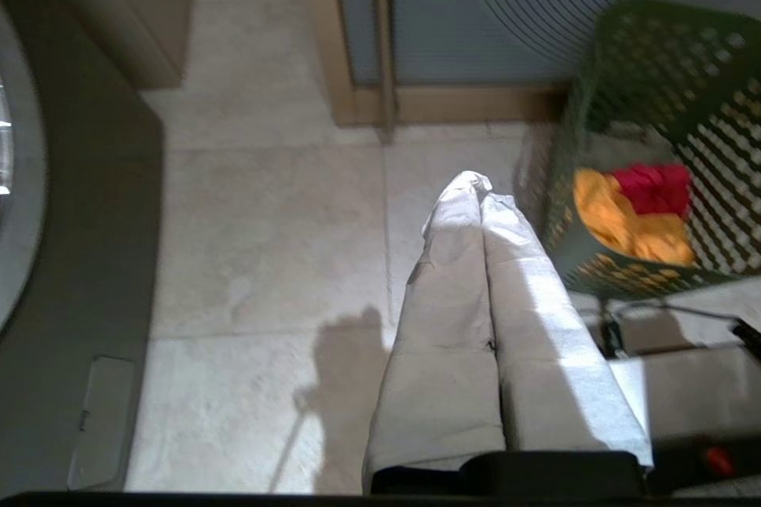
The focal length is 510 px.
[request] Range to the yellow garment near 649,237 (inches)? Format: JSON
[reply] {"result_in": 30.8}
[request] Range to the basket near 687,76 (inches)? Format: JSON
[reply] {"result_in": 33.5}
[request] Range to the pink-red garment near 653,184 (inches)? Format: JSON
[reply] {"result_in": 32.6}
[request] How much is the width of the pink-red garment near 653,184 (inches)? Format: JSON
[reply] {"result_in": 4.2}
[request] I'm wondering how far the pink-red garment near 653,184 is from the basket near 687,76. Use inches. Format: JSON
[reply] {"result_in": 7.8}
